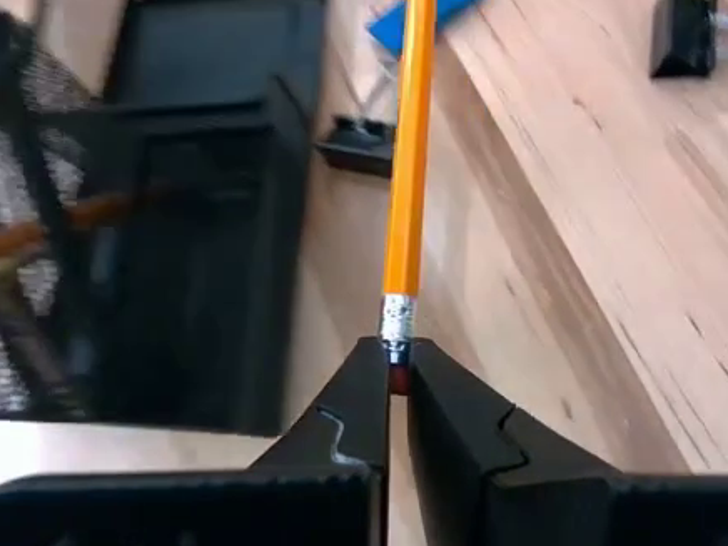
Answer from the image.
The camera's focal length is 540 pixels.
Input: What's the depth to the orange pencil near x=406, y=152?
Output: 11.3 centimeters
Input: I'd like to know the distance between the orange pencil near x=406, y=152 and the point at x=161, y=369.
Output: 13.8 centimeters
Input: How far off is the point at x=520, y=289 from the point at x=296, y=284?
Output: 8.3 centimeters
